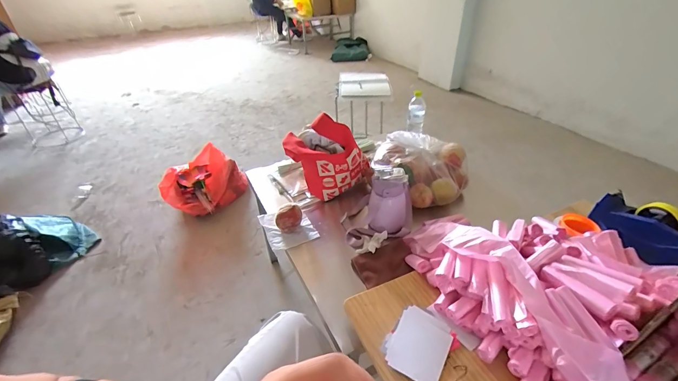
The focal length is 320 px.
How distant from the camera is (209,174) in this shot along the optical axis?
1.92m

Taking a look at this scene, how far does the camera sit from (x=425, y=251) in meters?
0.80

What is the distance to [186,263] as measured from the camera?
155.8 centimetres

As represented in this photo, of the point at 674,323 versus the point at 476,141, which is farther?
the point at 476,141

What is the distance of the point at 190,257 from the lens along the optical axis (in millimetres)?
1579

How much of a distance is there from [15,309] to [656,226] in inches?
83.57

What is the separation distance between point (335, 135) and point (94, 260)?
143.3 centimetres

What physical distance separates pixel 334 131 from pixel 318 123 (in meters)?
0.06

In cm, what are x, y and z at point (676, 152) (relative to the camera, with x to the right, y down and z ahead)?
(186.2, -21.3, 177.8)

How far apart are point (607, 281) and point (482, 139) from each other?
5.958ft

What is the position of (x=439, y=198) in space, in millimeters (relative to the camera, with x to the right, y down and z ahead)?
(297, 24, 946)

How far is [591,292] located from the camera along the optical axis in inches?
21.57

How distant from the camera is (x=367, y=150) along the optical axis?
4.220 feet

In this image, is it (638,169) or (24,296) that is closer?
(24,296)

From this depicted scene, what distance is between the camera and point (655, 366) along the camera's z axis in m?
0.54

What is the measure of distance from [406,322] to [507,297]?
19.0 centimetres

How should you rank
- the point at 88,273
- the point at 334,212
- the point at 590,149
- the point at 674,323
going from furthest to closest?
1. the point at 590,149
2. the point at 88,273
3. the point at 334,212
4. the point at 674,323

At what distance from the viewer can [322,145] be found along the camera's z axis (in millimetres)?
1018

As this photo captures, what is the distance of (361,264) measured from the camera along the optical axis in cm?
81.2

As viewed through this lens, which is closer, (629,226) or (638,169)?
(629,226)

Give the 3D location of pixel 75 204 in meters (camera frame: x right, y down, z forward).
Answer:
(-1.733, 0.092, 2.115)

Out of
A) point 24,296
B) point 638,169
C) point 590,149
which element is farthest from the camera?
point 590,149

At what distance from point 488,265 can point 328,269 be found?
373mm
